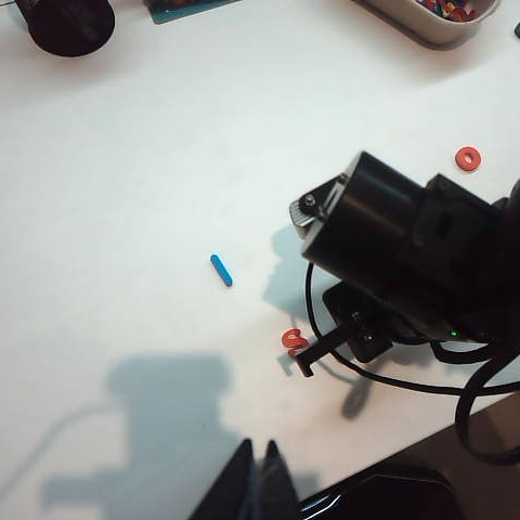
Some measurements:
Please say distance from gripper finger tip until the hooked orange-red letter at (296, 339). About 33.1 cm.
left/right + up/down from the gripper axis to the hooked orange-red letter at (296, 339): Left by 0.2 cm and down by 18.6 cm.
